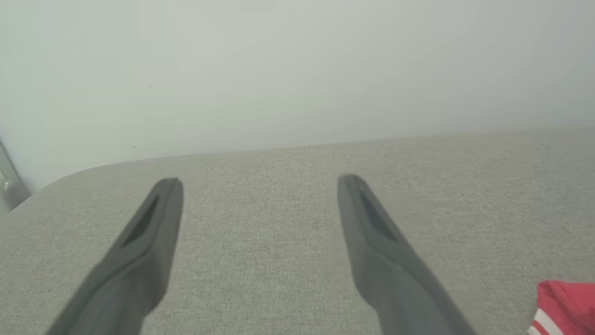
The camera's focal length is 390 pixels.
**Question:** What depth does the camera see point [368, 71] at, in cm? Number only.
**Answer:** 62.3

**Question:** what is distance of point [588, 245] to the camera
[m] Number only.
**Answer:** 0.275

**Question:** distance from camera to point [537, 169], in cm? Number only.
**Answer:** 36.8

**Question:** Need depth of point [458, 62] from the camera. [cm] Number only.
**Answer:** 60.3

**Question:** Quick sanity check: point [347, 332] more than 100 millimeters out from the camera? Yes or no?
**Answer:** yes

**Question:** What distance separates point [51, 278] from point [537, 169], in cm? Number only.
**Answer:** 43.7

